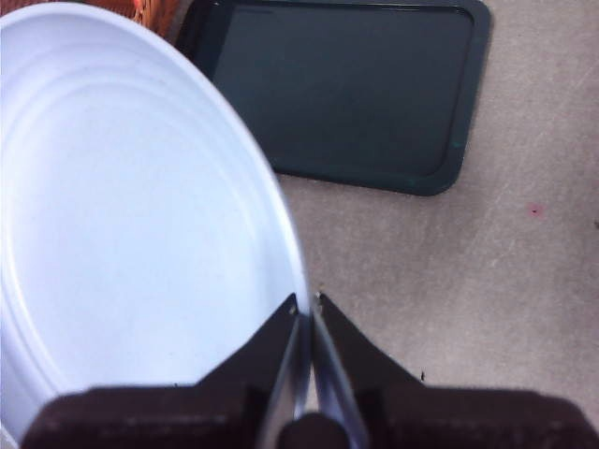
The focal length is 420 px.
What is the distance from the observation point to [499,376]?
269 mm

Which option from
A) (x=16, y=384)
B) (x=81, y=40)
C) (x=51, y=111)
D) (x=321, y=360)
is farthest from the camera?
(x=16, y=384)

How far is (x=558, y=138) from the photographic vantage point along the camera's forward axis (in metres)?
0.297

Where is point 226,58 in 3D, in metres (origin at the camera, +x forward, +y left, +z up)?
(0.388, 0.074, 0.151)

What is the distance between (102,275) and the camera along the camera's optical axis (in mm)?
180

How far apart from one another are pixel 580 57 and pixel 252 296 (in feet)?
1.004

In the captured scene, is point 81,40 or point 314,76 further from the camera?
point 314,76

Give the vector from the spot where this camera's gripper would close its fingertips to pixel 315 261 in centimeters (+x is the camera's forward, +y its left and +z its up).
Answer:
(18.5, -0.7, -0.3)

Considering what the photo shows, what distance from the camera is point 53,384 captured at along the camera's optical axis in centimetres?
19.1

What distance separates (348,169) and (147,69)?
202 mm

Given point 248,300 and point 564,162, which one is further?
point 564,162

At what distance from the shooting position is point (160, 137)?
15.2 centimetres

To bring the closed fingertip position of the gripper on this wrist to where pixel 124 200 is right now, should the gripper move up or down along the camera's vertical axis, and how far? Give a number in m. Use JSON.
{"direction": "up", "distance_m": 0.035}

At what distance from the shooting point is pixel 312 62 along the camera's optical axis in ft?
1.191

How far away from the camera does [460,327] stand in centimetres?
28.2

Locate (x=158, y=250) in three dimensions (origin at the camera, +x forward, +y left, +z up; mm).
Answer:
(167, 59, -11)

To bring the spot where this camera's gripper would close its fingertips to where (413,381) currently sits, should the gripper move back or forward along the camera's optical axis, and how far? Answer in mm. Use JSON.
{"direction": "back", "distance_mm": 51}

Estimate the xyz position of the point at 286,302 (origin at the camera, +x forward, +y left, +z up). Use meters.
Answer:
(0.121, 0.006, -0.023)

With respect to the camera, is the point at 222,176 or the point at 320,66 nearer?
the point at 222,176

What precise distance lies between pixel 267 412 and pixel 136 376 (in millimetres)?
131

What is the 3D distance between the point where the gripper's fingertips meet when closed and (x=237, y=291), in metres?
0.035

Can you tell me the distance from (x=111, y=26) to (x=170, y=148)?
41mm

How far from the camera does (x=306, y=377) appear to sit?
0.398 ft

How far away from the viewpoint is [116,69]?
14.8 cm

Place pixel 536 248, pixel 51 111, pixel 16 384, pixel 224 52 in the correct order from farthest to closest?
1. pixel 224 52
2. pixel 536 248
3. pixel 16 384
4. pixel 51 111

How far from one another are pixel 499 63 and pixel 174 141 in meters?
0.275

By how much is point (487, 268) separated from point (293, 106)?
0.652 feet
